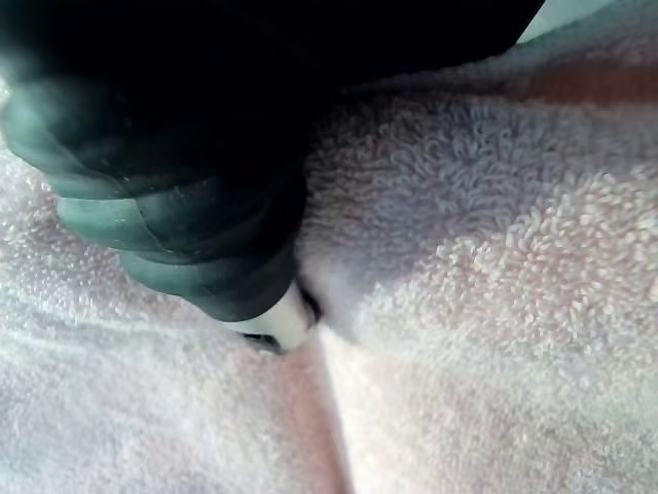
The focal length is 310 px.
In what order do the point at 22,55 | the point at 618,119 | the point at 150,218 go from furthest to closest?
the point at 618,119, the point at 150,218, the point at 22,55

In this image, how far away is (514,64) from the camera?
0.250 ft

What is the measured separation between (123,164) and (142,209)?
1.0cm

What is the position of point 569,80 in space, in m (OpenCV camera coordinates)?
(0.062, -0.044, 0.076)

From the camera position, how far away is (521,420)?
91 mm

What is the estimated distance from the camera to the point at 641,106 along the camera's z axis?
0.071m

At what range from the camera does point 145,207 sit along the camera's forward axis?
0.177 ft

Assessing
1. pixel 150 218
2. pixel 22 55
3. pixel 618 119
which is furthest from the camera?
pixel 618 119

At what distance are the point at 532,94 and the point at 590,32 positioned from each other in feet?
0.052

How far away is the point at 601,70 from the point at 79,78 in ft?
0.341

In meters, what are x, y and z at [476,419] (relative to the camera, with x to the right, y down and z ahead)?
(0.049, 0.050, 0.097)

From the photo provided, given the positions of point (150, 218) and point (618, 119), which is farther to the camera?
point (618, 119)

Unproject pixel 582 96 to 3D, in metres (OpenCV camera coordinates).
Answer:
(0.066, -0.041, 0.077)

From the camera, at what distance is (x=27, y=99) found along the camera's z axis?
1.49 inches

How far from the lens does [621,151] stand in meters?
0.074

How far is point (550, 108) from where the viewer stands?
78 mm

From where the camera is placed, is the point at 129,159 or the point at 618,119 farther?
the point at 618,119

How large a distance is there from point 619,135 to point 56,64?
111mm

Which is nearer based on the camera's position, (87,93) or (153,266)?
(87,93)

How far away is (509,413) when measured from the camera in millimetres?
91

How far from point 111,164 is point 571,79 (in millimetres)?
102

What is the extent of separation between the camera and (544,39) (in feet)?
0.237
